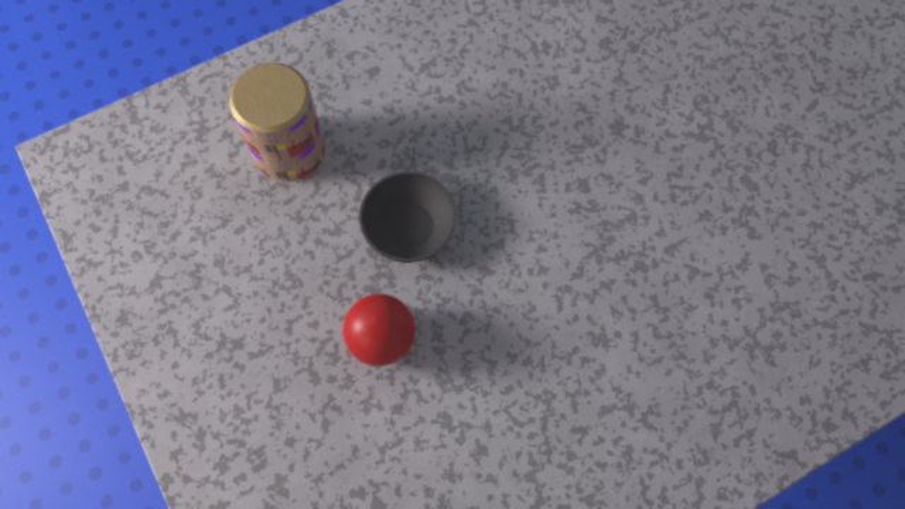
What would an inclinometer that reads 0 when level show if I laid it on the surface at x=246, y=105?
0°
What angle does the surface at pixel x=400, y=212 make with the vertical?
89°
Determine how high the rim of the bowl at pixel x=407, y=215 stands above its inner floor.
1 inch
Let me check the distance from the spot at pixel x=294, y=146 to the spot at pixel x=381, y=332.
8 inches
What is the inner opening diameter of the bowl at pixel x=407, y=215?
4 inches
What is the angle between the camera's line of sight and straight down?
20°
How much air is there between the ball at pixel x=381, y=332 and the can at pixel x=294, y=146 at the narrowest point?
6 inches
